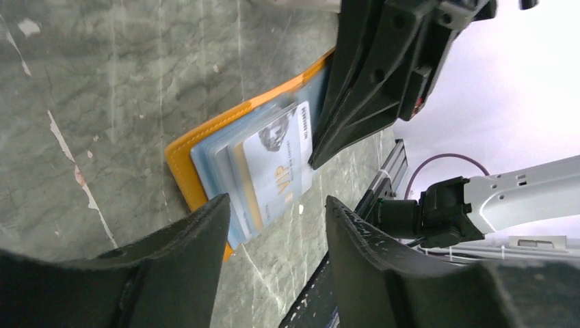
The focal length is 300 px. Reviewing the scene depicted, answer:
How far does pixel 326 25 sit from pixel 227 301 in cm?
35.5

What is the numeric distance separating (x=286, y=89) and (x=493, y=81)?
56.9cm

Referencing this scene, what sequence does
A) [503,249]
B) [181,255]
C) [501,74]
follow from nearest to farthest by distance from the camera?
[181,255], [501,74], [503,249]

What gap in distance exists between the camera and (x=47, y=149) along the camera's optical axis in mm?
133

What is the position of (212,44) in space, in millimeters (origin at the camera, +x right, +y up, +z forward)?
(-58, 92, 222)

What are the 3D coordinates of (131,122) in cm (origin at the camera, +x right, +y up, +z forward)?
(-8.9, 2.4, 16.6)

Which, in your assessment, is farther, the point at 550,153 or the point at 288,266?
the point at 550,153

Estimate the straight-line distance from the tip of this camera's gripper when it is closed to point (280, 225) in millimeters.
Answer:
133

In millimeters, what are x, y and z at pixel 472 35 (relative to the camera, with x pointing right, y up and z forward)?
(353, 252, 563)

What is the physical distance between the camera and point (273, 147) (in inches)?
7.18

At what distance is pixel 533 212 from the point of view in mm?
342

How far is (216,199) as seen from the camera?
13.4cm

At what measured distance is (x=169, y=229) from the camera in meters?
0.10

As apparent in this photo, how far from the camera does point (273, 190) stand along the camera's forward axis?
7.80 inches

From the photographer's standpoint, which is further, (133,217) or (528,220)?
(528,220)

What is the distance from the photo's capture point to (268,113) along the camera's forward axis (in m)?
0.18

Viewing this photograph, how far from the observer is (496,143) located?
0.61 meters

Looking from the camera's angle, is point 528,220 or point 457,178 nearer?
point 528,220

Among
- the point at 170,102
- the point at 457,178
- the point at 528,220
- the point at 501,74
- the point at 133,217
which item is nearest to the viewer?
the point at 133,217

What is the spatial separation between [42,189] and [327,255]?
0.29 metres

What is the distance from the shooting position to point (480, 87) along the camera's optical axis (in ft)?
1.93

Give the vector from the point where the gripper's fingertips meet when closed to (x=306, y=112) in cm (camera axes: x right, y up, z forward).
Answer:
(1.7, 5.4, 5.1)

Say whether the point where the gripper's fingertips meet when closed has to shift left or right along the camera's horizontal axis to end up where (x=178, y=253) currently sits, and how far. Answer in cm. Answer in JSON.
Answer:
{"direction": "left", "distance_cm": 2.5}

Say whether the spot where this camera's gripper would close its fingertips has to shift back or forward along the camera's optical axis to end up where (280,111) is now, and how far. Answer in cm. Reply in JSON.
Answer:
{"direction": "forward", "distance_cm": 3.4}

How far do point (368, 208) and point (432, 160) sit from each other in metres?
0.32

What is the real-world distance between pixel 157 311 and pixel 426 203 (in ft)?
1.41

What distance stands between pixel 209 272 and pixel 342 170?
31.2 centimetres
